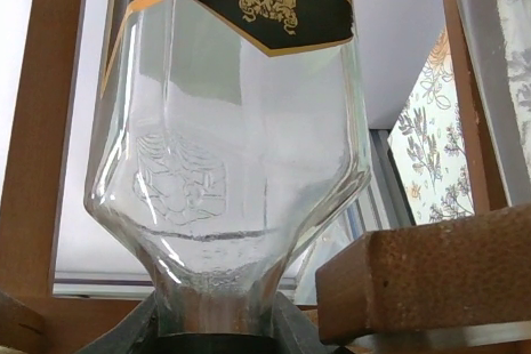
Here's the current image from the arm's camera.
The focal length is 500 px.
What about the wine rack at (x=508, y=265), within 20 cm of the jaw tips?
Yes
